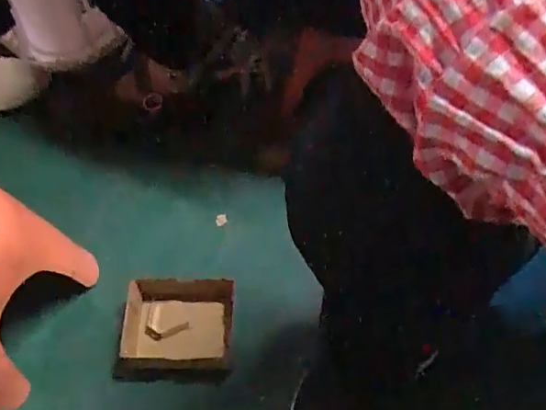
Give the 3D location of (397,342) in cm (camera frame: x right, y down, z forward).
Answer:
(14.3, 15.7, 62.6)

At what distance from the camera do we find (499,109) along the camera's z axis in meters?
0.193

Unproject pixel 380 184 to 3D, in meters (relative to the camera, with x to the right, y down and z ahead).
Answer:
(0.105, -0.020, 0.534)

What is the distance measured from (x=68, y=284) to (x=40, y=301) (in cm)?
4.0

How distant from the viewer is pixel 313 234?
1.975 feet

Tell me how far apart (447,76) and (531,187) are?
5.1 centimetres

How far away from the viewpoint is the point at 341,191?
55.0cm

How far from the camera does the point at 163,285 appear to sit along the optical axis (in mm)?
703

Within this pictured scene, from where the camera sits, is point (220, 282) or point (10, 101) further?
point (10, 101)

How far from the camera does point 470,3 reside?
0.205 metres

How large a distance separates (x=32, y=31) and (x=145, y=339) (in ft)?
1.851

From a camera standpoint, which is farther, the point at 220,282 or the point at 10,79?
the point at 10,79

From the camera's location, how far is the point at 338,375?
2.150ft

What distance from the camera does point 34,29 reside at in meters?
0.897

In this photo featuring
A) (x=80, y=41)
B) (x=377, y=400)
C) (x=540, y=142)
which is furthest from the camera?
(x=80, y=41)

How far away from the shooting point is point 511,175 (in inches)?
7.88

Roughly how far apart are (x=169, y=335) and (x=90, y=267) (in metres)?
0.151

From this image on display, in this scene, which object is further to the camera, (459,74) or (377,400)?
(377,400)

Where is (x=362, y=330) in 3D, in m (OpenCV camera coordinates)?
(0.105, 0.146, 0.635)

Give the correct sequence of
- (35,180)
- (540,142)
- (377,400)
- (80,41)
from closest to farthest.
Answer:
(540,142) < (377,400) < (80,41) < (35,180)

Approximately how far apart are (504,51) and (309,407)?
565 millimetres

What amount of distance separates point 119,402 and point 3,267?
0.747ft

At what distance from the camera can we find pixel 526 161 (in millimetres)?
191
